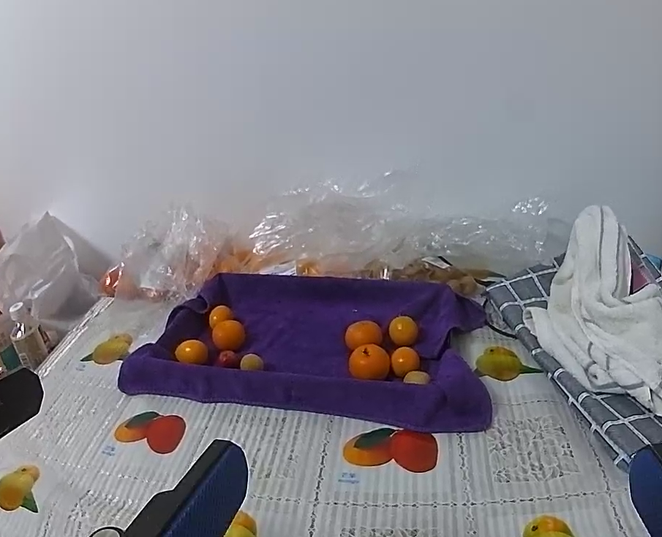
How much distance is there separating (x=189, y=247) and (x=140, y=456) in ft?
1.117

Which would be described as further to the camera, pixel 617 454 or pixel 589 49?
pixel 589 49

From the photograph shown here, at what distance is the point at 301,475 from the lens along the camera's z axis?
1.161ft

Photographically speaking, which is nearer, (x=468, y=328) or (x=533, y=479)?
(x=533, y=479)

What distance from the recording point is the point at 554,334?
0.428 metres

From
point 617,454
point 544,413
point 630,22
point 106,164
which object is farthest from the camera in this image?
point 106,164

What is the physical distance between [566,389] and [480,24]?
0.500 m

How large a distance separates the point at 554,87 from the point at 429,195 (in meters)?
0.251

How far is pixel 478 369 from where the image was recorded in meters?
0.459

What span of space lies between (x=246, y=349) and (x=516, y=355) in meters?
0.316

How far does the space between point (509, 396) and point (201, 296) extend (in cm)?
39.9

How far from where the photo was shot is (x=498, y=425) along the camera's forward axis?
38.0 cm

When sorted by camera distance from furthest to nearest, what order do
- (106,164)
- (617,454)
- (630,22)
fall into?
(106,164) > (630,22) > (617,454)

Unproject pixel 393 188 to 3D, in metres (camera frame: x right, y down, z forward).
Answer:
(0.082, -0.109, 0.602)

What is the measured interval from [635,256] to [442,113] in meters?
0.333

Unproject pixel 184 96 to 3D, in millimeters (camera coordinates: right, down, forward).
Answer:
(-249, -277, 673)

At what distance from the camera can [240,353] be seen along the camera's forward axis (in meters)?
0.513

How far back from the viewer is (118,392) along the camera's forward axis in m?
0.473

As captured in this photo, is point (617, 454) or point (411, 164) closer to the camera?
point (617, 454)

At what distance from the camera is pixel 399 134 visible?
0.636 m

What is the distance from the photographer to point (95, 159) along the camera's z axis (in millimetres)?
747

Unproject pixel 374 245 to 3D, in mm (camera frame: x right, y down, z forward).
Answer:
(60, -32, 615)

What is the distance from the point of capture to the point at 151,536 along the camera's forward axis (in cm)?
7.1
